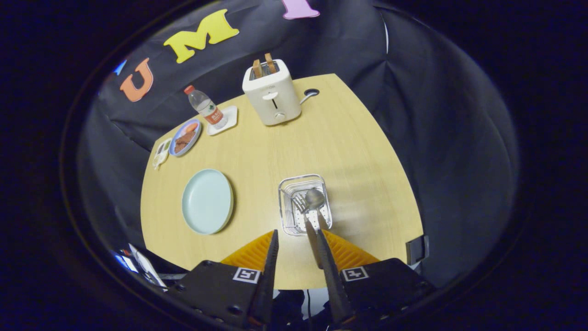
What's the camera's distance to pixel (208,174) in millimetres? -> 383mm.
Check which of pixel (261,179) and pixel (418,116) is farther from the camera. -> Pixel (418,116).
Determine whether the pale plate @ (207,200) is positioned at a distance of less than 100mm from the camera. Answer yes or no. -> No.
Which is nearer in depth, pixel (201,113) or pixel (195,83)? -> Pixel (201,113).
